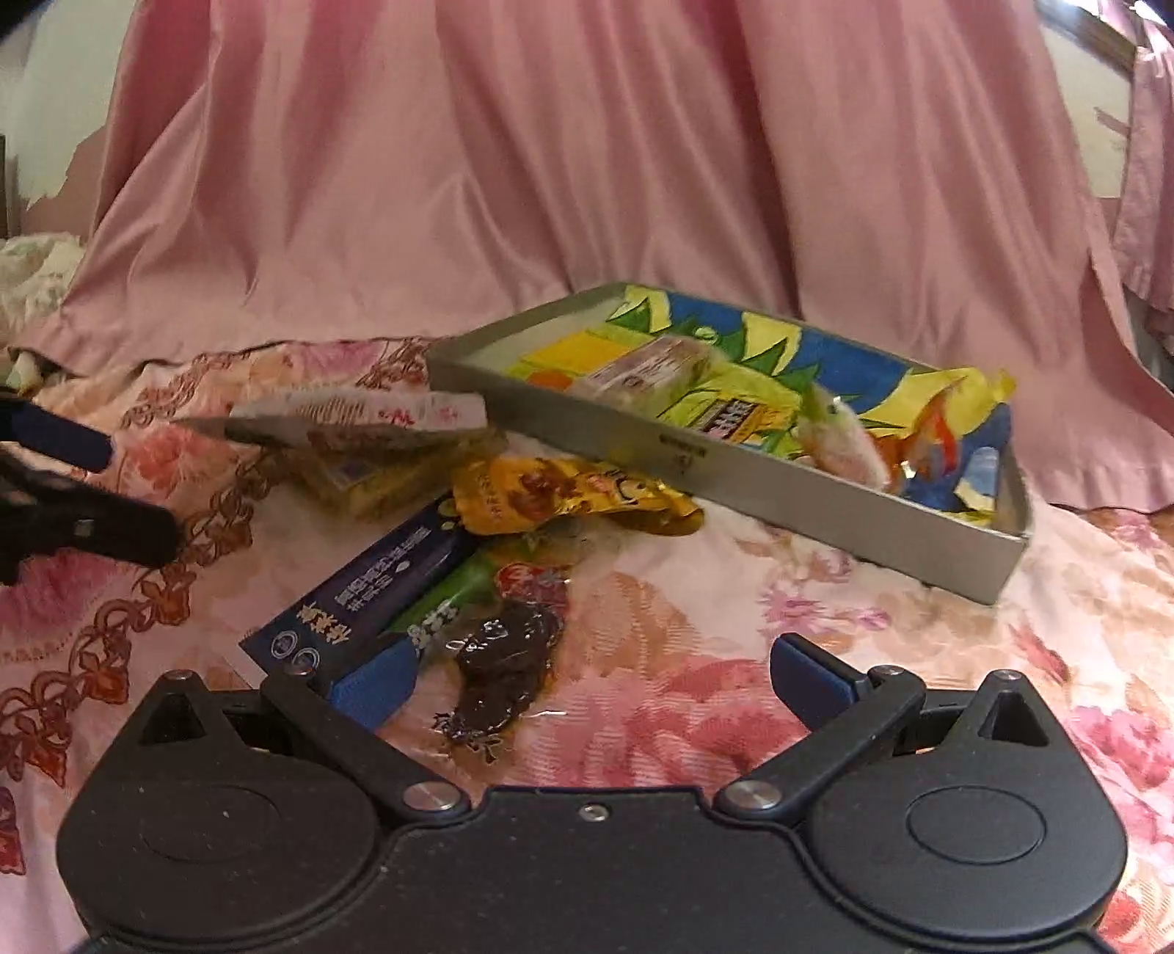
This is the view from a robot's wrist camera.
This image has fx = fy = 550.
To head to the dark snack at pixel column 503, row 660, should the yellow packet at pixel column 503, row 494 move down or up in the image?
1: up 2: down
2
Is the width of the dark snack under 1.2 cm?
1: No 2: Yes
1
